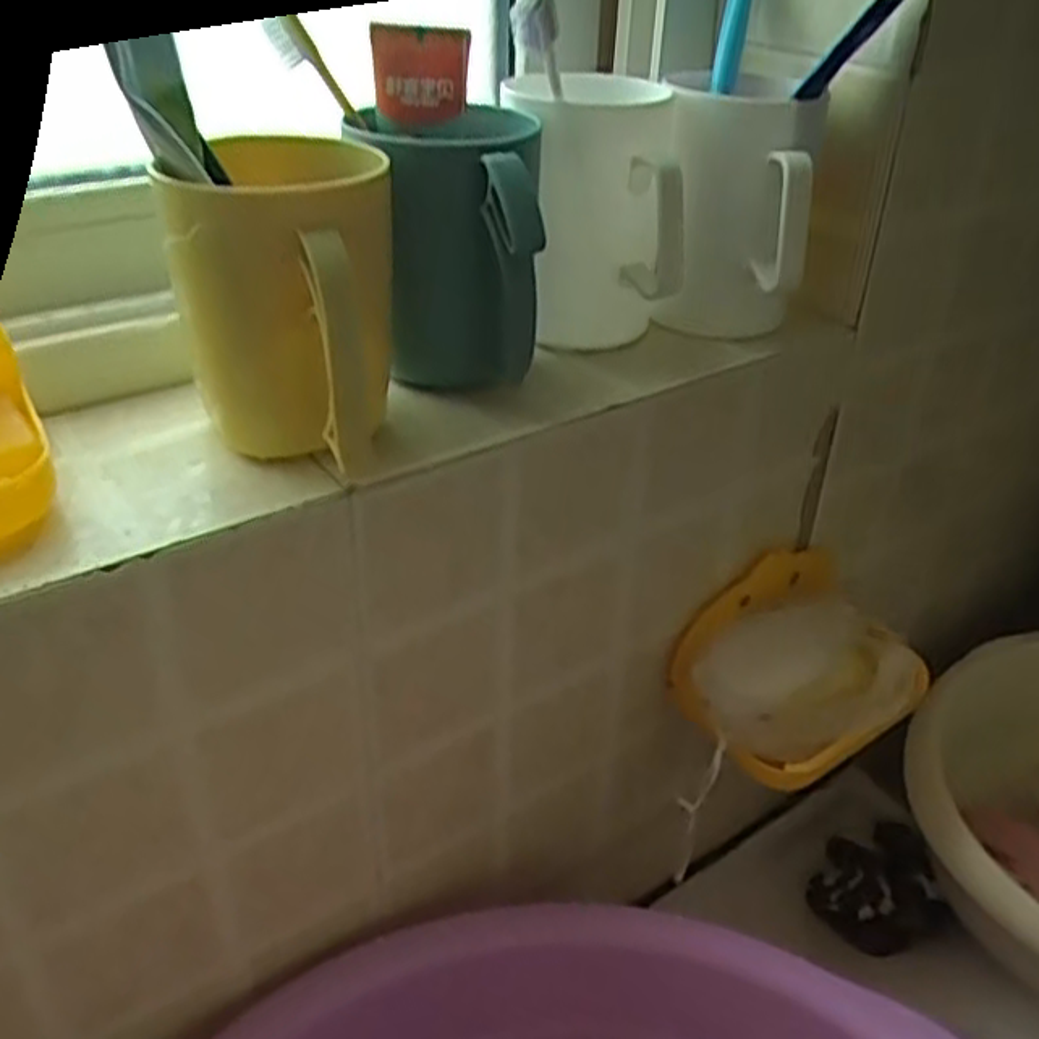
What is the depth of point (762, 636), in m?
0.523
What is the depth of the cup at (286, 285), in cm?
40.1
